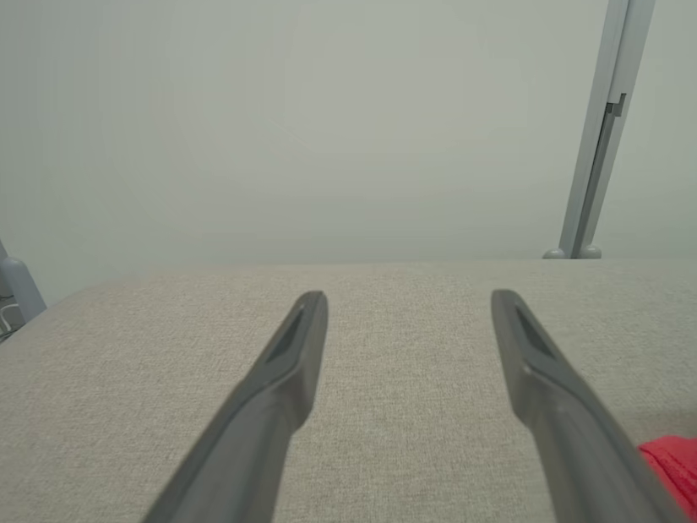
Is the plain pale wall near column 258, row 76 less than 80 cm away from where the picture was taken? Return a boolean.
True
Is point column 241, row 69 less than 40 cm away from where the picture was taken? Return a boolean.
False
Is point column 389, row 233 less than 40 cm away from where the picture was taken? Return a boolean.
False
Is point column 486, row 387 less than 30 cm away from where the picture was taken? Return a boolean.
True
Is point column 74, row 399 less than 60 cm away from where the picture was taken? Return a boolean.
True
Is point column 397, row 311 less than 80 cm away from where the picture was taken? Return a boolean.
True
